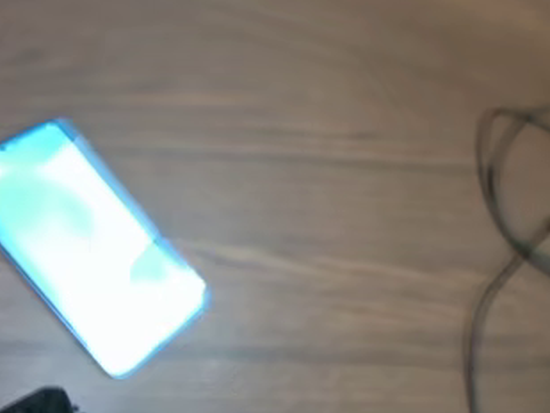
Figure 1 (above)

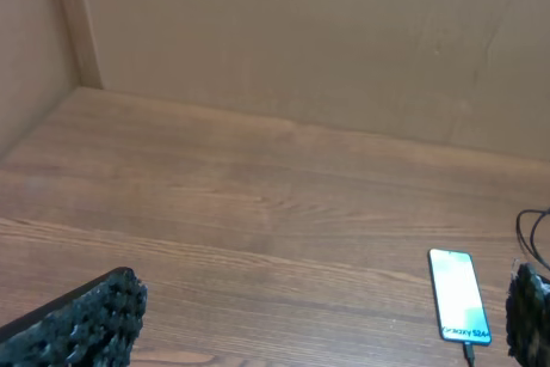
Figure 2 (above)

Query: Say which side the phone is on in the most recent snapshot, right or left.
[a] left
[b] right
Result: [b] right
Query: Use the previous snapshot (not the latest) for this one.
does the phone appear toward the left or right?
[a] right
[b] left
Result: [b] left
